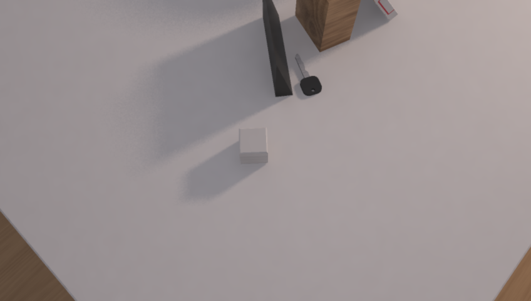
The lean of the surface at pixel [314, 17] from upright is 0°.
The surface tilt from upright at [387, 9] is 0°.
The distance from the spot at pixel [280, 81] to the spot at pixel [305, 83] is 4.2 centimeters.
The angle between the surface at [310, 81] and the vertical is 90°.
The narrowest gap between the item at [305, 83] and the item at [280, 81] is 1.0 centimeters.
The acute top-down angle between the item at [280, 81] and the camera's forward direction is 6°.
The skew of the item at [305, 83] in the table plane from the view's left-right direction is 71°.
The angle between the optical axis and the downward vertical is 23°.
